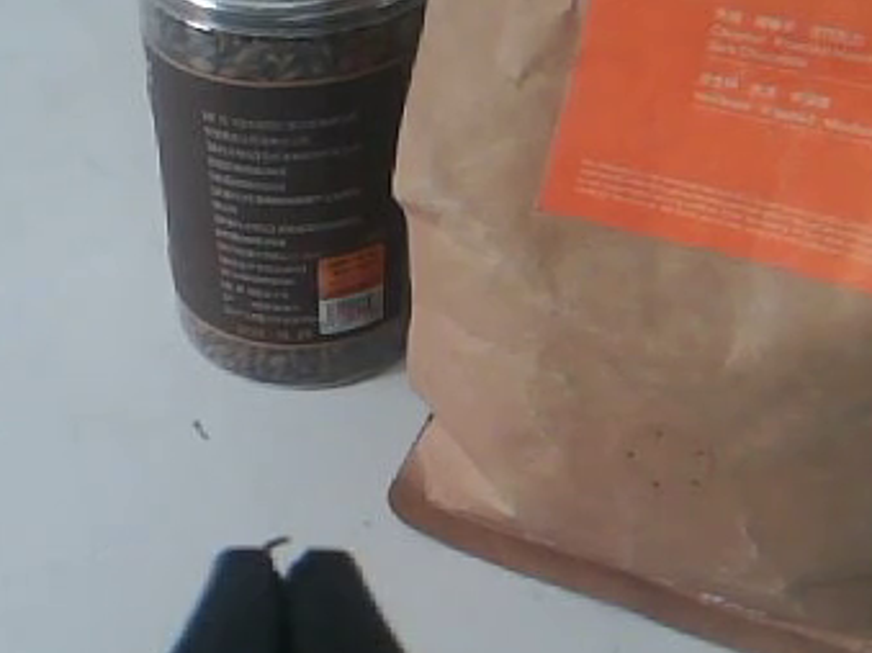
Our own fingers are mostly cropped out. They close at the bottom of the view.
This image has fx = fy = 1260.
<question>fingertips to the can at pixel x=286, y=104, forward component along the gripper's pointing direction only?</question>
<answer>To be level with the can at pixel x=286, y=104, the gripper must still advance 168mm.</answer>
<question>I'm trying to aim at the can at pixel x=286, y=104 — tell me the sideways and up/down shift.</question>
<answer>For a straight-on approach to the can at pixel x=286, y=104, shift the end effector 2mm right and 17mm up.</answer>
